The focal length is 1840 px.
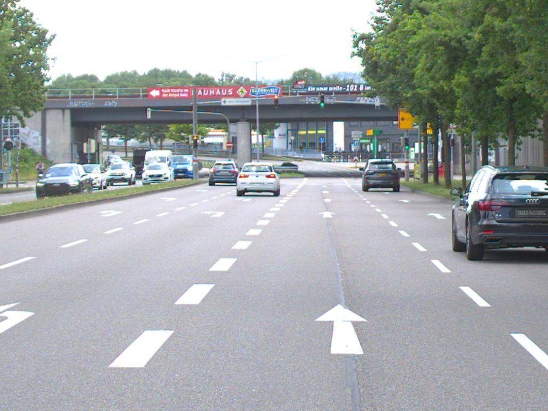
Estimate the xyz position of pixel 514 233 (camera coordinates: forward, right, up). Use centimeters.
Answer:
(2606, 341, -40)

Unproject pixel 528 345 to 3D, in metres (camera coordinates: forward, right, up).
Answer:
(15.04, 2.08, -1.14)

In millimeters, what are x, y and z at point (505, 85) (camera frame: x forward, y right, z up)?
(60105, 7586, 3886)

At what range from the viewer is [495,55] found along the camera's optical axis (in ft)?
190

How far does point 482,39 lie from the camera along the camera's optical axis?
194 feet

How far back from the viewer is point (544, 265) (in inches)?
1032

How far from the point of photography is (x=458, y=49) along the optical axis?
2335 inches

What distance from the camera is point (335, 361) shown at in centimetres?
1374

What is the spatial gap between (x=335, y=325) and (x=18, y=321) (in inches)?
114

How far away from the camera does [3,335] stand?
15.5m

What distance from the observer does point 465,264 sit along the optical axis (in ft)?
87.0

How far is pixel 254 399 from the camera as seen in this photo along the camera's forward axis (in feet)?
37.6

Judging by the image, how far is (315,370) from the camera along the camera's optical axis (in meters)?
13.1
